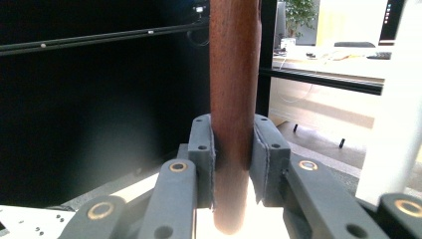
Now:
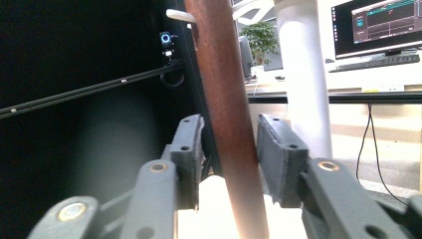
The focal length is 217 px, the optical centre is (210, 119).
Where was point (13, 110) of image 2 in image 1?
[43, 45]
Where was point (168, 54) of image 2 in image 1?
[199, 10]
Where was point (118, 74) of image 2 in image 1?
[148, 22]
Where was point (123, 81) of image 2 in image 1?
[150, 32]
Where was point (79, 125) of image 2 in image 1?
[103, 71]
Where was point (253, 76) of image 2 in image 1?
[282, 48]
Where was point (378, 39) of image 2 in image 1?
out of view
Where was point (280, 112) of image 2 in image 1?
[303, 91]
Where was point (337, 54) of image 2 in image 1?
[382, 39]
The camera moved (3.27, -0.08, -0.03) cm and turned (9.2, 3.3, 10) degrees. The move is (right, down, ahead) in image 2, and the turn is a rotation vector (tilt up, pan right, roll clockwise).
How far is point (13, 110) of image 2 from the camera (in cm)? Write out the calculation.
In image 1: (43, 45)
Lens distortion: small
With the camera's turn undone = (43, 45) rotated by (-9.2, -3.3, -10) degrees = (20, 111)
Shift in x = 20 - 13 = 7 px, too small to triangulate
Estimated depth ≈ 92.7 cm
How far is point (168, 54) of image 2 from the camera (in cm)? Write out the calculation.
In image 1: (199, 10)
Lens distortion: small
With the camera's turn undone = (199, 10) rotated by (-9.2, -3.3, -10) degrees = (173, 54)
Shift in x = 173 - 168 = 5 px, too small to triangulate
Estimated depth ≈ 146.3 cm
